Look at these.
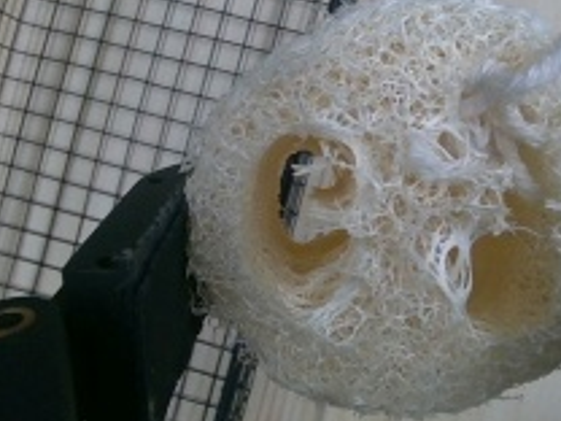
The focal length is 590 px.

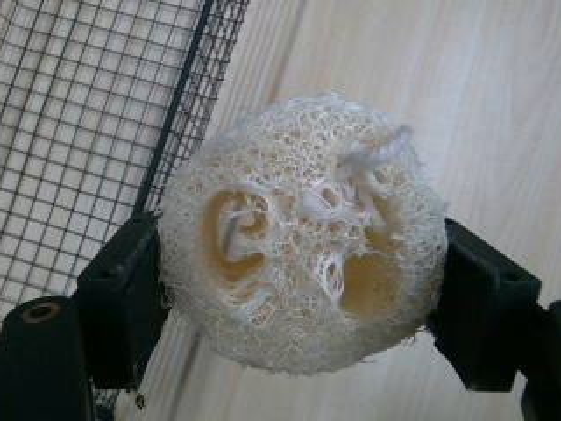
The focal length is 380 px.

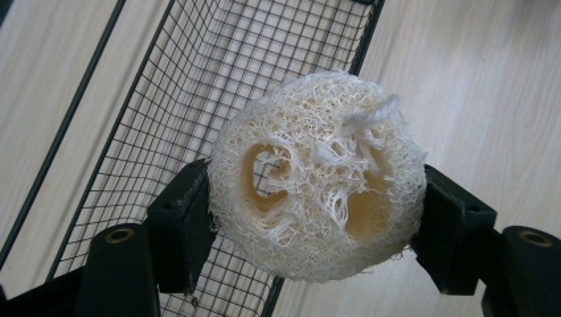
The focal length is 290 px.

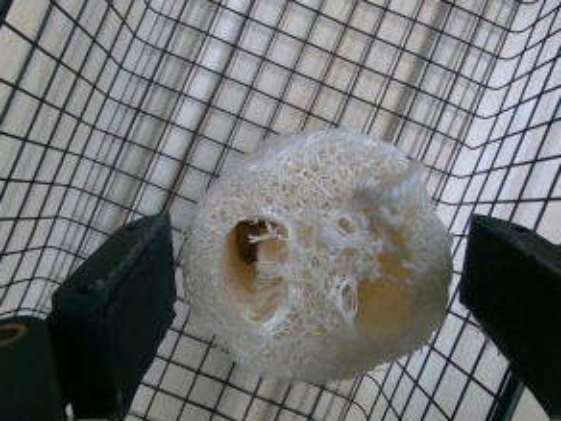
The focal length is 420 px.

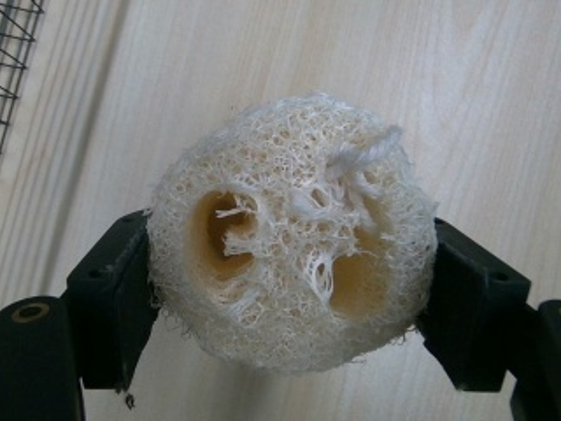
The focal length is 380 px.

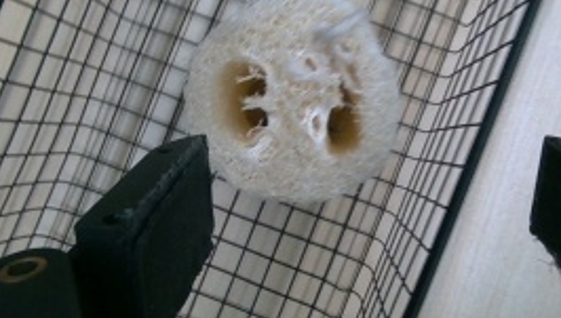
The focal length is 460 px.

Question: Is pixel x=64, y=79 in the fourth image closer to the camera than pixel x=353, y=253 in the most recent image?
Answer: yes

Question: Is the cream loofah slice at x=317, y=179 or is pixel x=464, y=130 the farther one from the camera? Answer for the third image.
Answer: pixel x=464, y=130

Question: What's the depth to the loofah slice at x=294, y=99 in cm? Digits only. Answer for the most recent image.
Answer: 12.7

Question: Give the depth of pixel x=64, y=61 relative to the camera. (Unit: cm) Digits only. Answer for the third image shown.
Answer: 28.8

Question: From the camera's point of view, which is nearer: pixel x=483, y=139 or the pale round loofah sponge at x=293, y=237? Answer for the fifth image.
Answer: pale round loofah sponge at x=293, y=237

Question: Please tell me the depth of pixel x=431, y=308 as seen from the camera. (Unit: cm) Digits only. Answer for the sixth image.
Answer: 20.5

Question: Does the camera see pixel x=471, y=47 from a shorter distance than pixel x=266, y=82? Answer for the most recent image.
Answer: no

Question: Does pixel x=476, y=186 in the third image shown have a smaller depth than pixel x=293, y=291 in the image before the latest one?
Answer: no

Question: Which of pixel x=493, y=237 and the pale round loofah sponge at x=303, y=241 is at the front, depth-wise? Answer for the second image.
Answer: pale round loofah sponge at x=303, y=241

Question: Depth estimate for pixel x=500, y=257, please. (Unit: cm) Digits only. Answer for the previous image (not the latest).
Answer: 17.2

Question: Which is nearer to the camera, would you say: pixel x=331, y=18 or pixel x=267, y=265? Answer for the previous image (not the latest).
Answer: pixel x=267, y=265

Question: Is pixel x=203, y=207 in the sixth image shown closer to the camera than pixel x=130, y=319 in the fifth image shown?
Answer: no

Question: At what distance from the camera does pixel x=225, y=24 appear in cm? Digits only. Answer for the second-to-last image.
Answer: 16.8

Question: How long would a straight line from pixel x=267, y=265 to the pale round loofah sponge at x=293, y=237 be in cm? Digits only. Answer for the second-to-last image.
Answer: 0.8

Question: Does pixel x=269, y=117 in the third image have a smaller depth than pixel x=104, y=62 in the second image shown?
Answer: yes

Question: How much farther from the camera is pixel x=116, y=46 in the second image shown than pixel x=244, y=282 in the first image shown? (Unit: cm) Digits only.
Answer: 15.3

